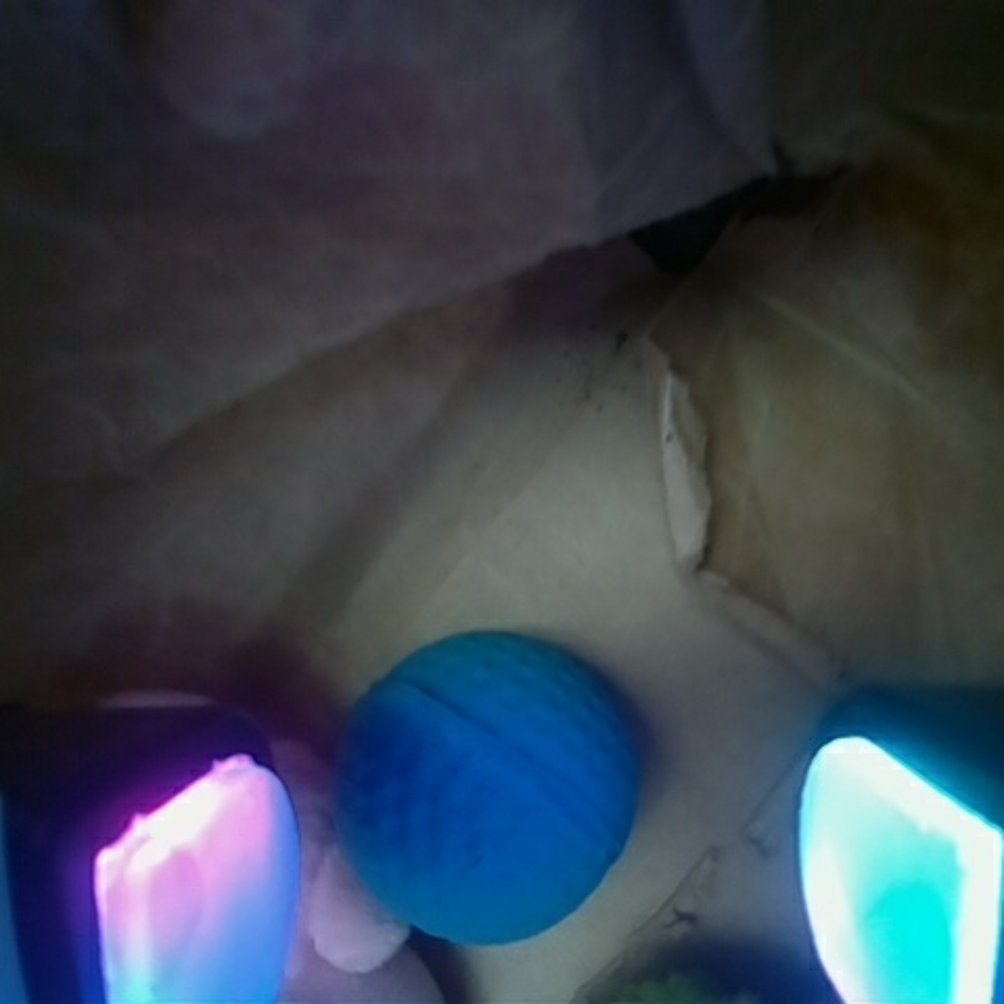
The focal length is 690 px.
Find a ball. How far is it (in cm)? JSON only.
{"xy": [488, 783], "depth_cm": 8.2}
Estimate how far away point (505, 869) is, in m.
0.08
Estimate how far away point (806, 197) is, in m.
0.10
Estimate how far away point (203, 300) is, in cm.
6.2
